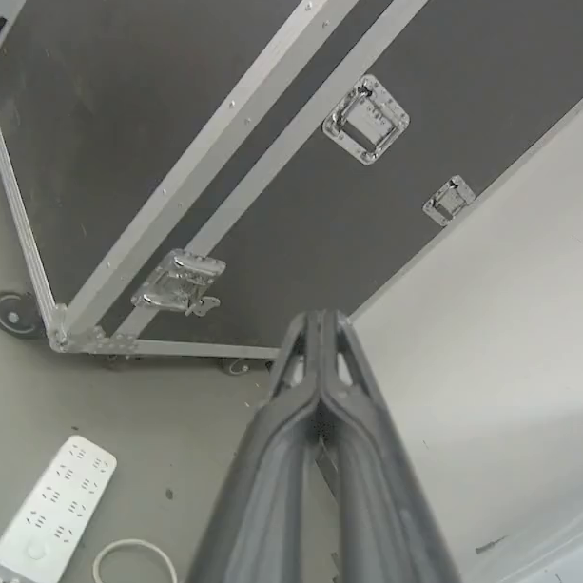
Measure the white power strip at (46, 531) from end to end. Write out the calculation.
True span ≈ 25.1 cm
Edges: (15, 580), (101, 449)
Apparent span = √((101 − 15)² + (580 − 449)²) = 157 px
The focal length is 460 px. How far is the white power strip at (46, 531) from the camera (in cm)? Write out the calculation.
Distance from the camera = focal length × true span ÷ apparent span = 460 × 25.1 ÷ 157 = 73.5 cm
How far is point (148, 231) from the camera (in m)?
0.77
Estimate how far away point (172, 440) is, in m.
1.02
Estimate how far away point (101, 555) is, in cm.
72.1
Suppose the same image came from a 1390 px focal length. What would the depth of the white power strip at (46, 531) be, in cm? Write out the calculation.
Distance from the camera = focal length × true span ÷ apparent span = 1390 × 25.1 ÷ 157 = 222.2 cm
